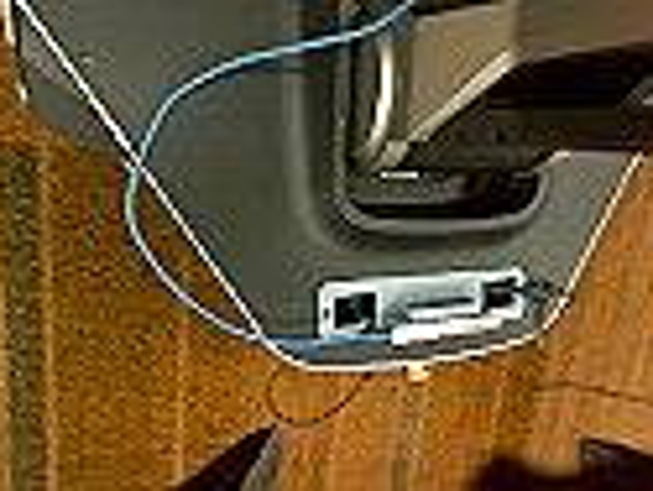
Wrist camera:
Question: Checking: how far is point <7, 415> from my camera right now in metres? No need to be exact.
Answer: roughly 0.68 m

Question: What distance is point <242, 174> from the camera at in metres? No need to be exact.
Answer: roughly 0.37 m

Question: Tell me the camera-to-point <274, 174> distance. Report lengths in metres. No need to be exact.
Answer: roughly 0.37 m

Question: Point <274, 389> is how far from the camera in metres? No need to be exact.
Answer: roughly 0.79 m

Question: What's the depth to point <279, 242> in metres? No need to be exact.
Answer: roughly 0.38 m

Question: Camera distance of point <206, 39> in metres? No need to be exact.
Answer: roughly 0.35 m

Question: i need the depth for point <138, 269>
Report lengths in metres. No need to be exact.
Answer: roughly 0.68 m

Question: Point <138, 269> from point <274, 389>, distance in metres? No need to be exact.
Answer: roughly 0.30 m

